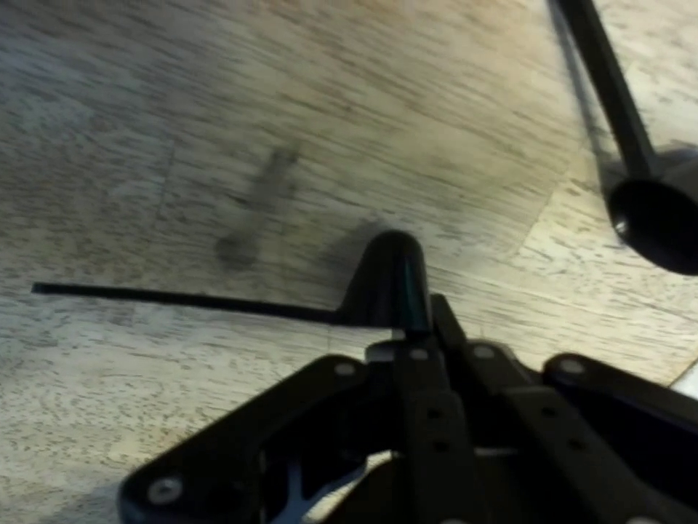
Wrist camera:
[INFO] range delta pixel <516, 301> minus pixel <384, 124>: 35mm
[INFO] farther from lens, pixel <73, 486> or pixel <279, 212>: Pixel <73, 486>
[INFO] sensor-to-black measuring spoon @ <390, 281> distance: 151mm
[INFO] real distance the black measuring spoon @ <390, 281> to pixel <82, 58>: 96mm
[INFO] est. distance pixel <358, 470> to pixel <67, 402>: 107mm
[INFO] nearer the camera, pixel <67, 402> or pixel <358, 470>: Pixel <358, 470>
